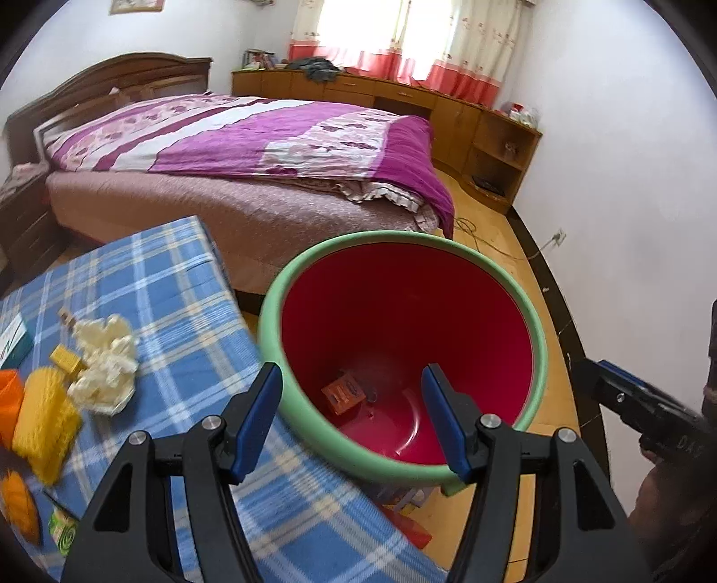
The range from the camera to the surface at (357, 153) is 61.3 centimeters.
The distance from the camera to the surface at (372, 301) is 33.3 centimeters.
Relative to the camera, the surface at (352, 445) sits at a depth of 13.8 centimeters.
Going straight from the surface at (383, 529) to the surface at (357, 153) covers 69.6 centimeters.
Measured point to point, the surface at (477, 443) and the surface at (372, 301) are 26.9 centimeters apart.
